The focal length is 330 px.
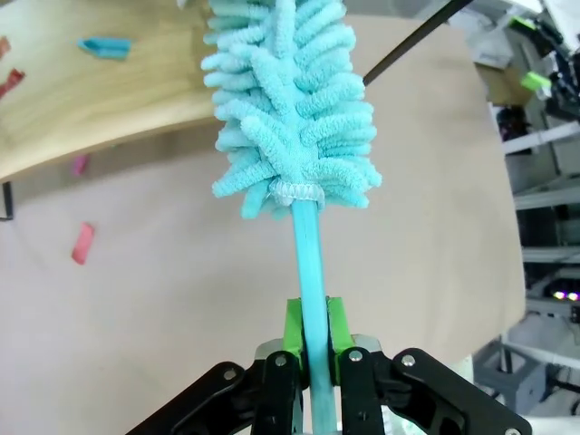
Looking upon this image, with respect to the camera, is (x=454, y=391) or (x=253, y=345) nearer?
(x=454, y=391)

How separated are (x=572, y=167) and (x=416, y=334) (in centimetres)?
289.6

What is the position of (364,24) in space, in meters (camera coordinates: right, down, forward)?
(0.119, -0.328, 0.465)

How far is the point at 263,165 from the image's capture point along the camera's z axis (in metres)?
0.113

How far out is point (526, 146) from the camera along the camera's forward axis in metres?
1.506

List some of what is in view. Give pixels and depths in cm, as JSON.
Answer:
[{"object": "board", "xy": [91, 91], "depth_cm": 21.1}, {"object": "teal scrap", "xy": [104, 46], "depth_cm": 21.3}]

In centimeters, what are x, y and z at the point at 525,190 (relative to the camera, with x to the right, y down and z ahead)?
(152.3, -21.0, 177.4)

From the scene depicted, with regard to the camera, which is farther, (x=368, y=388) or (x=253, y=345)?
(x=253, y=345)

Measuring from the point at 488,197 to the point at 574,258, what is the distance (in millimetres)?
1245

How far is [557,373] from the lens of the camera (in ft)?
5.124

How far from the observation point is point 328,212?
434 mm

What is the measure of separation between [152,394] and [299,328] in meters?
0.353

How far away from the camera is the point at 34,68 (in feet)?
0.640

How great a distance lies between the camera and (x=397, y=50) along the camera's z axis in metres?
0.185

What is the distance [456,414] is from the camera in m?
0.076

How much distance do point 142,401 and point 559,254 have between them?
1.829m

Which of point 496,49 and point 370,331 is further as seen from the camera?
point 496,49

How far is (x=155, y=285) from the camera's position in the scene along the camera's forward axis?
1.213ft
